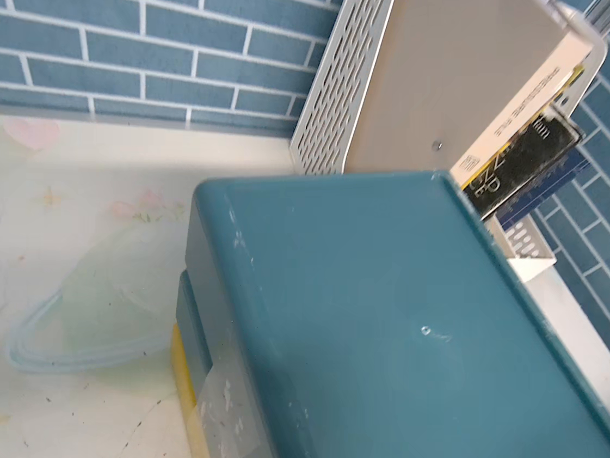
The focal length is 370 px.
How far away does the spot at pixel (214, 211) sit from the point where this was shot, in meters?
The spot at pixel (214, 211) sits about 0.179 m away.
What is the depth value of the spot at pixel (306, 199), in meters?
The camera is 0.205 m from the spot at pixel (306, 199).
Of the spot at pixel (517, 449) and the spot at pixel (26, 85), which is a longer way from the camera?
The spot at pixel (26, 85) is the more distant one.
